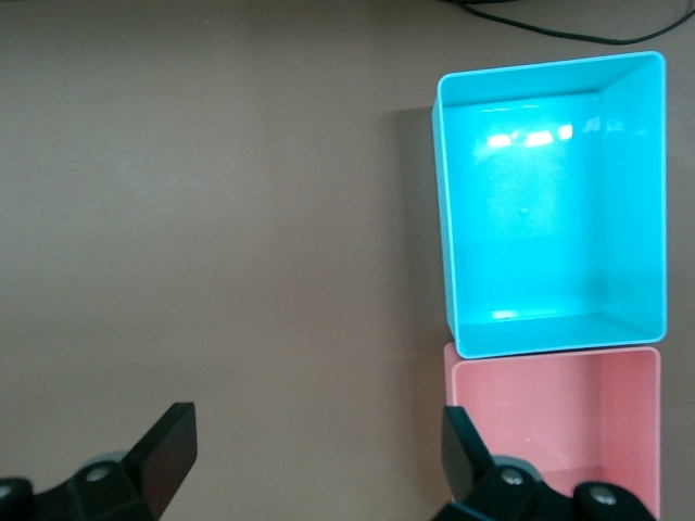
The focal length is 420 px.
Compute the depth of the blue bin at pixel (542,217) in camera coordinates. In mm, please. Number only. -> 565
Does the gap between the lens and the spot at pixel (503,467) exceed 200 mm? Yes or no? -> no
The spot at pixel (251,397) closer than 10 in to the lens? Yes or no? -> no
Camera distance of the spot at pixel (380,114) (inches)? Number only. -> 21.9
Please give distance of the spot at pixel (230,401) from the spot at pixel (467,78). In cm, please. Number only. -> 52.6
